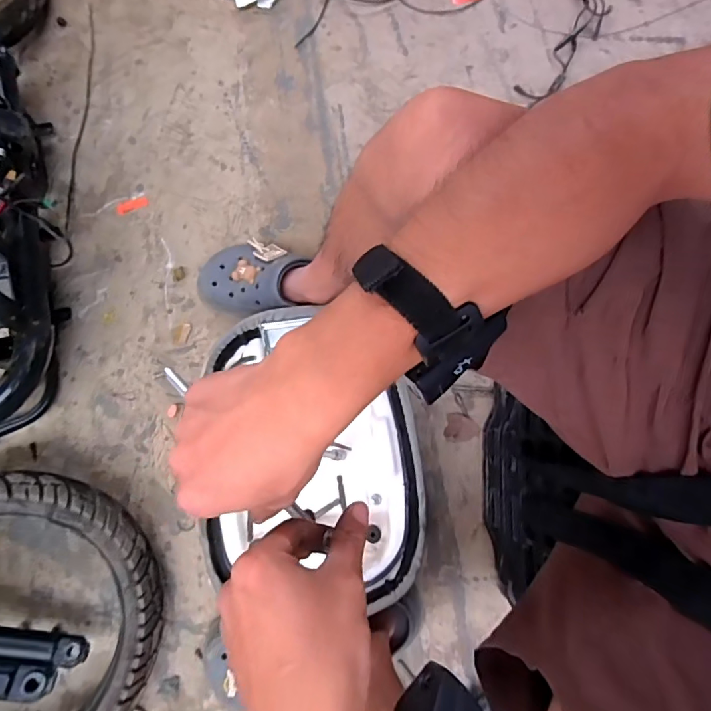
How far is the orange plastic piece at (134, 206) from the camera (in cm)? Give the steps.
Edge pixels: (115, 210), (148, 199)
True size ≈ 5.7 cm
Size in the image = √((148 - 115)² + (210 - 199)²) = 35 px
Focal length ≈ 470 px
Distance = focal length × true size / size in the image = 470 × 5.7 / 35 = 76.5 cm
